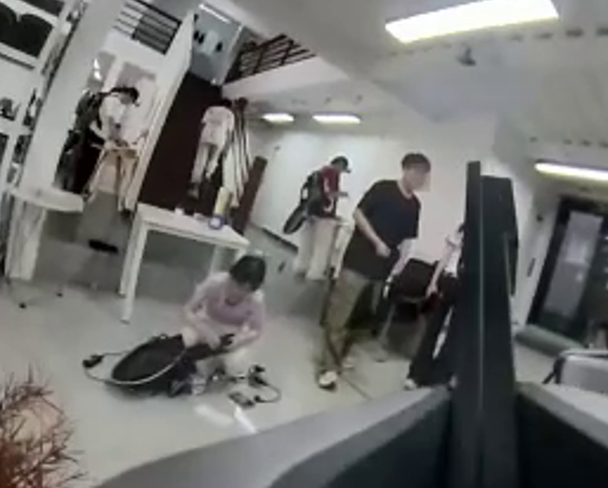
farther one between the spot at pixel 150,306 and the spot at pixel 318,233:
The spot at pixel 318,233.
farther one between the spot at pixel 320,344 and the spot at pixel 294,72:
The spot at pixel 294,72.
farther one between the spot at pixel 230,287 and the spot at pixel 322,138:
The spot at pixel 322,138.
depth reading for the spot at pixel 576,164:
2.90 meters.
